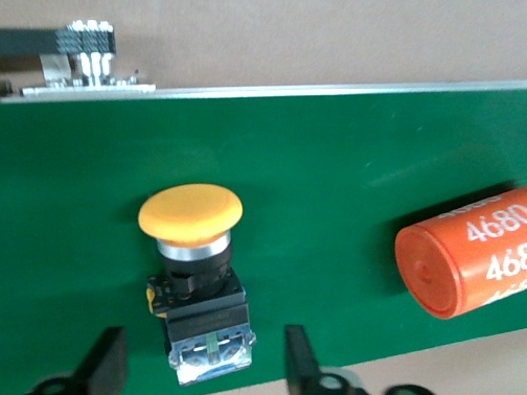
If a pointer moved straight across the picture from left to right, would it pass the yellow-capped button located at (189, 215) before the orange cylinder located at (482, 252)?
Yes

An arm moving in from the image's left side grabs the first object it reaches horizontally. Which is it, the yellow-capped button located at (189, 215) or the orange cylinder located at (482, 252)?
The yellow-capped button

